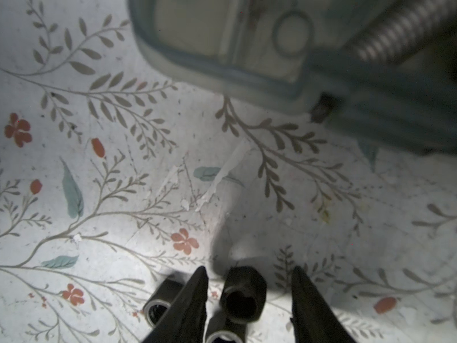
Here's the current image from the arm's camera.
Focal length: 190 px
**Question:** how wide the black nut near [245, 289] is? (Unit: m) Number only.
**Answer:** 0.021

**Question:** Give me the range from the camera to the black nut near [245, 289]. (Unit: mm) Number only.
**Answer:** 90

